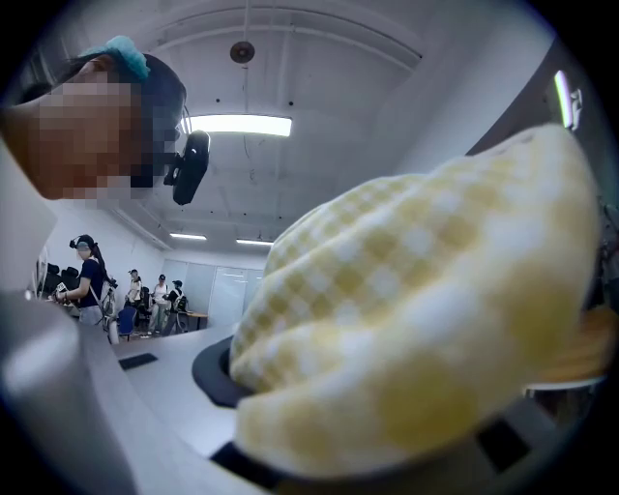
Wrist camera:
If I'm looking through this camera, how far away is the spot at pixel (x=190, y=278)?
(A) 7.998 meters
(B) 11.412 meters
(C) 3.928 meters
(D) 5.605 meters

C

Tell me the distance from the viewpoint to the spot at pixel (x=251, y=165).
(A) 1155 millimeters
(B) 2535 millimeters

B

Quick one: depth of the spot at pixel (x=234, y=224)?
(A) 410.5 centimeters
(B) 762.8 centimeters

A

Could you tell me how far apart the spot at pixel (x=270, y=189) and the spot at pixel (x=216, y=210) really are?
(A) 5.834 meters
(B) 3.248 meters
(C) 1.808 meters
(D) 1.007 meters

C

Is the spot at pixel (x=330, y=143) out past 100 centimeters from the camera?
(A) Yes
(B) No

A

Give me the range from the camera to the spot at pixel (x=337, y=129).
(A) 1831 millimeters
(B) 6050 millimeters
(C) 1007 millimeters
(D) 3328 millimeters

A

